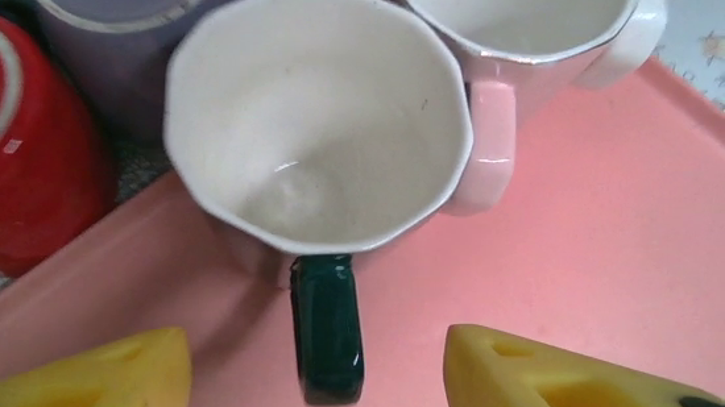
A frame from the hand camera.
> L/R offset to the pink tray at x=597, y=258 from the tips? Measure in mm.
135 millimetres right
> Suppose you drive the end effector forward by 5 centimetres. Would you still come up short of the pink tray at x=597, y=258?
yes
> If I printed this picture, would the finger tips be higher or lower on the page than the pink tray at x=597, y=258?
lower
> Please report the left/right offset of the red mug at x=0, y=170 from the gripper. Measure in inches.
4.0 inches left
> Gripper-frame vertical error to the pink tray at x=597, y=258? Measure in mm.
75 millimetres down
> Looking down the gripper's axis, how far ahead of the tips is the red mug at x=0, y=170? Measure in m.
0.077 metres
